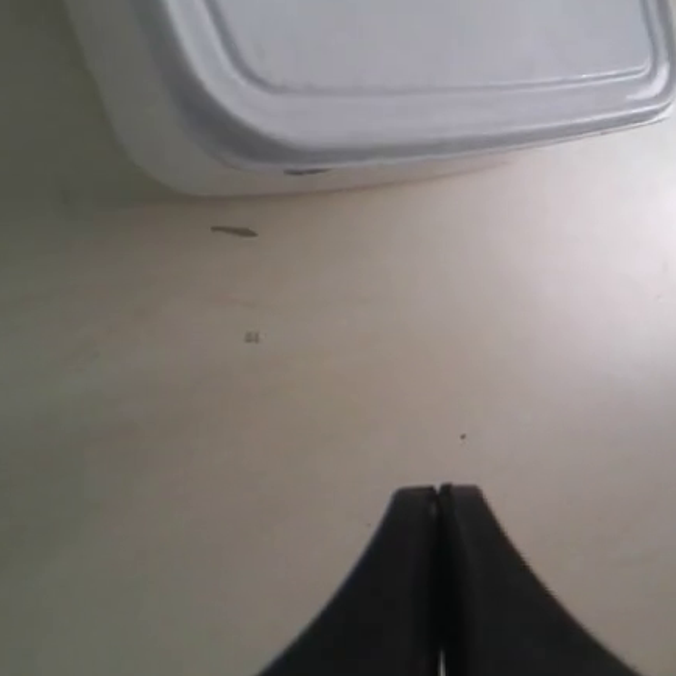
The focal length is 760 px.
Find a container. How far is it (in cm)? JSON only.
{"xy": [402, 78], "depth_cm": 19.4}
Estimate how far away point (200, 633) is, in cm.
20.8
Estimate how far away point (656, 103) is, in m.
0.26
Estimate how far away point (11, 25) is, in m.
0.20
